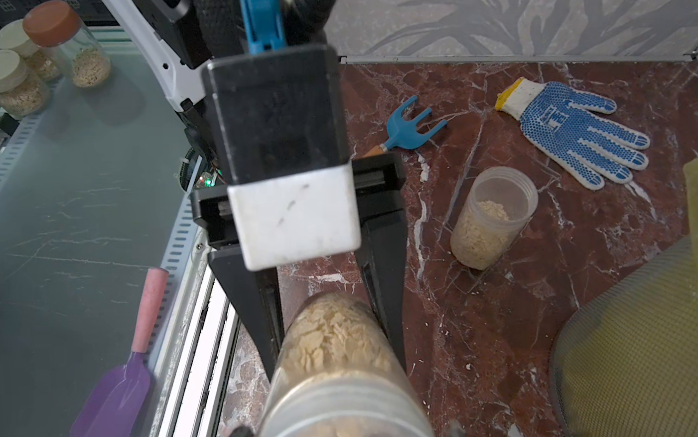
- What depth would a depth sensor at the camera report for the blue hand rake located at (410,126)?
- 0.536 metres
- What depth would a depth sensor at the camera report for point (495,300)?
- 0.422 metres
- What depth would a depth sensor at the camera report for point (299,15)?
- 0.093 metres
